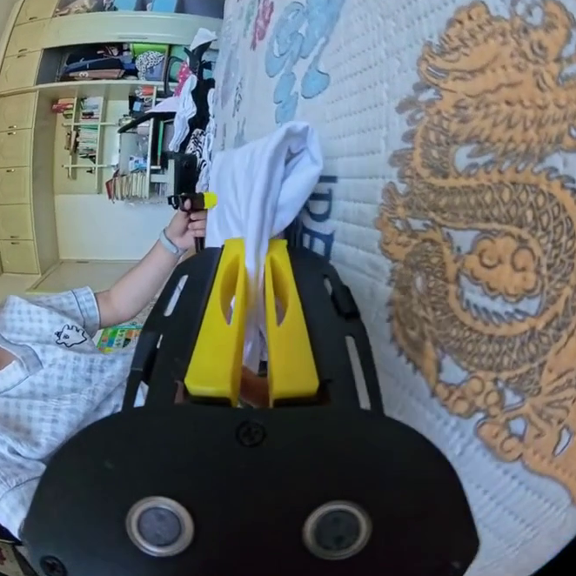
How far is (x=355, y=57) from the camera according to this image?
8.9 centimetres

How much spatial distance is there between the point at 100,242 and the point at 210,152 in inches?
92.87

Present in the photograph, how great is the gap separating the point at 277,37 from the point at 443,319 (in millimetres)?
267

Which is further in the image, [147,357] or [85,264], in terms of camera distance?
[85,264]

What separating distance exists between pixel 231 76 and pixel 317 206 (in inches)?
15.69

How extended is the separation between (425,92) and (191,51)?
4.123 ft

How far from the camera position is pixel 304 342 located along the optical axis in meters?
0.075

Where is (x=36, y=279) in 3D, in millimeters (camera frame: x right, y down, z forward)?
(-2352, 39, 1540)

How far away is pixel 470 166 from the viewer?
0.196 ft

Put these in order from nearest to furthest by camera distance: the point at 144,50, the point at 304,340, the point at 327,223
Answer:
1. the point at 304,340
2. the point at 327,223
3. the point at 144,50

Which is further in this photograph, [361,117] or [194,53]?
[194,53]

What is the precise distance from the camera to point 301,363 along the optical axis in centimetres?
7.0

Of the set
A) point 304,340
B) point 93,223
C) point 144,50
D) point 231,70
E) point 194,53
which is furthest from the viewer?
point 93,223

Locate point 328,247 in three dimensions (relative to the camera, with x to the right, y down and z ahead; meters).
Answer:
(0.024, -0.023, 0.140)

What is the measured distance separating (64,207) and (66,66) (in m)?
1.418

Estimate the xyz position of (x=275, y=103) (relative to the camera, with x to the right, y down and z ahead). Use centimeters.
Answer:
(-0.7, -16.3, 17.9)

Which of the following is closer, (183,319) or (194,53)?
(183,319)

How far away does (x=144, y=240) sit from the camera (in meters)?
2.285

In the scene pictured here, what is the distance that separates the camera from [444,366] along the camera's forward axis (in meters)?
0.078

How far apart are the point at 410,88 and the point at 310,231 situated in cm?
10.0

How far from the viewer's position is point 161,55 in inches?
47.23

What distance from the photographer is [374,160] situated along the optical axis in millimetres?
97

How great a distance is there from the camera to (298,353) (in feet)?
0.236
